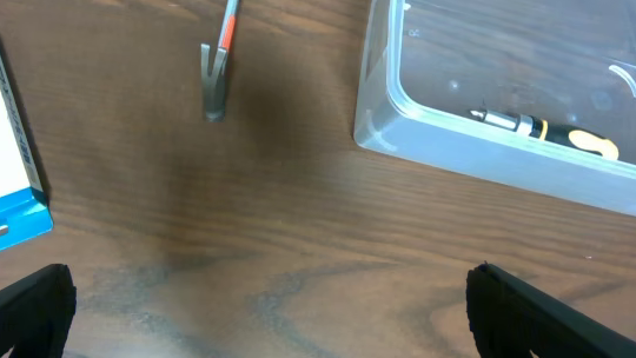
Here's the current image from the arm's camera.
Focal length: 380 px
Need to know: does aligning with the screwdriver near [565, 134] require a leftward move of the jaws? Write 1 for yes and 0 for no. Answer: 0
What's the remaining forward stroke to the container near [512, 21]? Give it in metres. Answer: Approximately 0.318 m.
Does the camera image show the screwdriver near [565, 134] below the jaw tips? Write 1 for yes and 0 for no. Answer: 0.
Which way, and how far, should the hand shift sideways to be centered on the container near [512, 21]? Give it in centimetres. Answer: Should be 22.5 cm to the right.
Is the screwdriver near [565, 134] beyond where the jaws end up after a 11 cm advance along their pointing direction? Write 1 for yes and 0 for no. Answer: 1
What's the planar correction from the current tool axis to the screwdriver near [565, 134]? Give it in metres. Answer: Go 0.233 m to the right and 0.057 m down.
